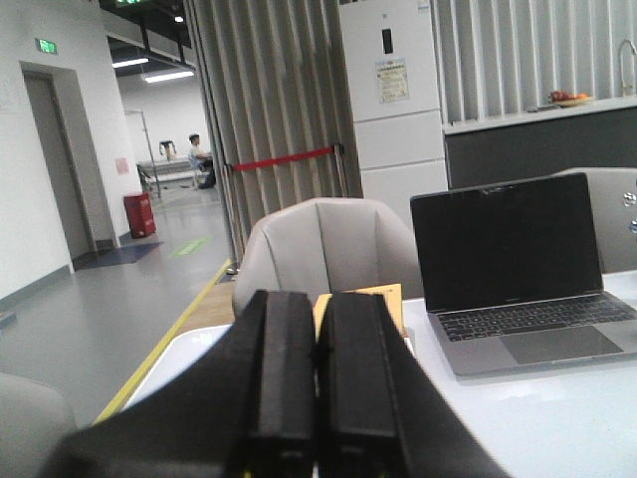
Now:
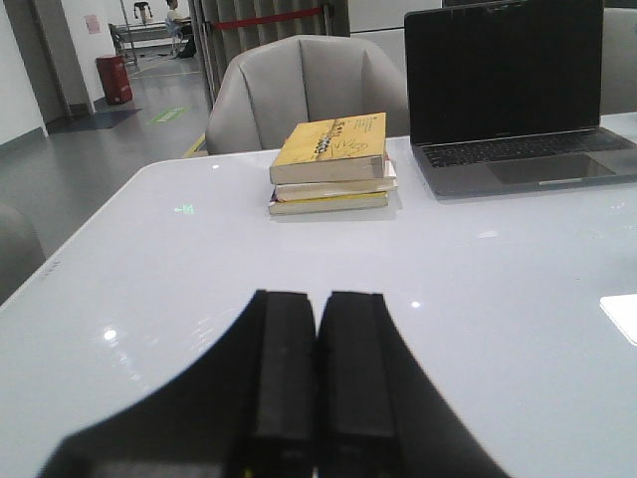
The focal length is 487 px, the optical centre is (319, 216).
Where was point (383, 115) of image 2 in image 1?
[398, 286]
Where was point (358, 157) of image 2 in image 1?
hidden
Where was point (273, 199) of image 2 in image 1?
hidden
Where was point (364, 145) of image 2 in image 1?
hidden
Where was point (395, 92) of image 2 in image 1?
[407, 249]
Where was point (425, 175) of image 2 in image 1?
[443, 349]
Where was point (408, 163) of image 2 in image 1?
[426, 333]
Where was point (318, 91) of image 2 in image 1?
[336, 248]
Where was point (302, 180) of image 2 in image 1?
hidden
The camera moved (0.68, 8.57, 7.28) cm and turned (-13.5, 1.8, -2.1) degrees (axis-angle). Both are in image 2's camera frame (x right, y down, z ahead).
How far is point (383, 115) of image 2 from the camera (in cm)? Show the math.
In image 1: (398, 286)
Lens distortion: small
Corrected for the turn = (398, 286) rotated by (13.5, -1.8, 2.1) degrees = (381, 173)
Parallax in y = 173 - 115 = 58 px
Pixels from centre = 173 - 216 = -43 px
Depth = (focal length × move down - pixels from centre × move ahead) / parallax = (487 × 8.57 - (-43) × 7.28) / 58 = (4173.59 - (-313.04)) / 58 = 4486.63 / 58 = 77.4 cm
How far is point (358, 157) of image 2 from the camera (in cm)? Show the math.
In image 1: hidden, so can't triangulate
Depth ≈ 60.0 cm
